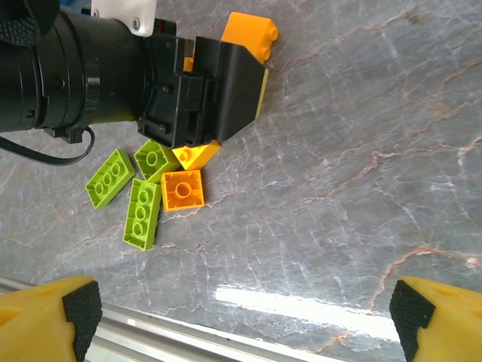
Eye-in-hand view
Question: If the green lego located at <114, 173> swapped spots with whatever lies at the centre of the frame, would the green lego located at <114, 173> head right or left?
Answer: right

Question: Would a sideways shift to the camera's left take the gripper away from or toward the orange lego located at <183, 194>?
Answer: toward

